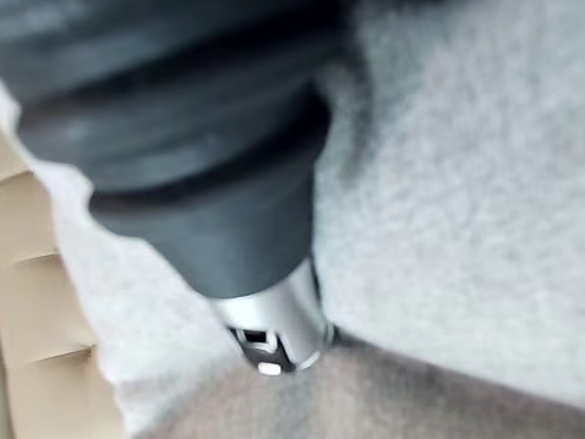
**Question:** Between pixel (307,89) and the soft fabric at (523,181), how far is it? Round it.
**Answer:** Approximately 0.04 meters.

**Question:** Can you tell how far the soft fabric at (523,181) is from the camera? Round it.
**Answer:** Approximately 0.07 meters.

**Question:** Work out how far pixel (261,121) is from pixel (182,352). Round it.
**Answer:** Approximately 0.07 meters.

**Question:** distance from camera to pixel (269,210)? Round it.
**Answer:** Approximately 0.07 meters.

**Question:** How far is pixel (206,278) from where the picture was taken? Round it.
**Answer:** Approximately 0.08 meters.

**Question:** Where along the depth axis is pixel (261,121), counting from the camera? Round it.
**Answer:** Approximately 0.06 meters.

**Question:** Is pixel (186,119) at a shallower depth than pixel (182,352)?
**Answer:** Yes.

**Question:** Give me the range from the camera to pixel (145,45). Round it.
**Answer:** Approximately 0.06 meters.

